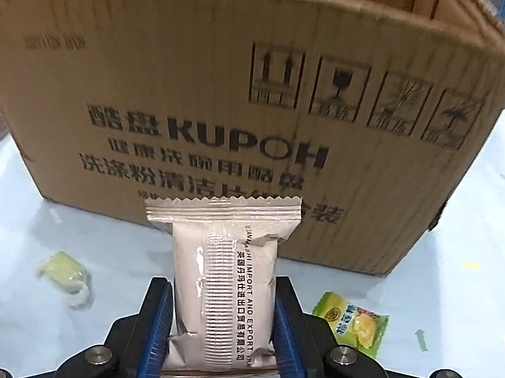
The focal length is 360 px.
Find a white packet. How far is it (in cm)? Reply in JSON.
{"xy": [225, 240], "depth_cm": 10.3}
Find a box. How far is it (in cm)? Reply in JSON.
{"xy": [150, 61], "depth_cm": 12.1}
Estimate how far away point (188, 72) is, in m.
0.121
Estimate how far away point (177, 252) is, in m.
0.105
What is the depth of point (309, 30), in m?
0.098
